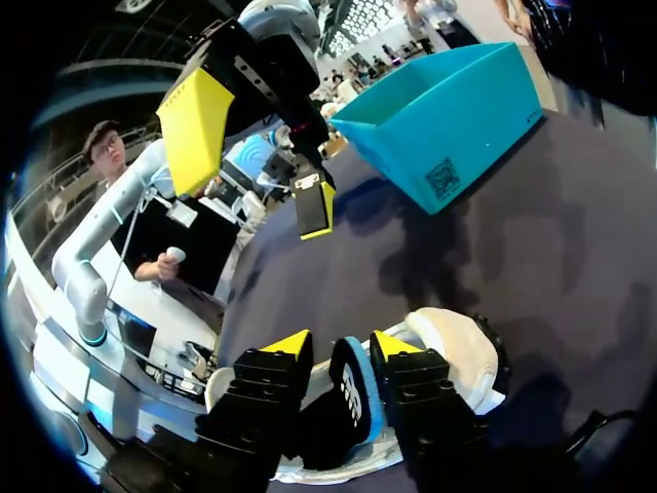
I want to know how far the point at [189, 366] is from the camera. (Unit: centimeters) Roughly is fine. 161 cm
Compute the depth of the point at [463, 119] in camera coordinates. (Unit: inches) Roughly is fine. 8 in
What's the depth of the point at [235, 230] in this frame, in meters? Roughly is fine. 0.89 m
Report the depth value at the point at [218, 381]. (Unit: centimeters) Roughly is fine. 10 cm
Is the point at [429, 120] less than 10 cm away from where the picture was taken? no
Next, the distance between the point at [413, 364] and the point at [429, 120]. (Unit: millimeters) 229 mm
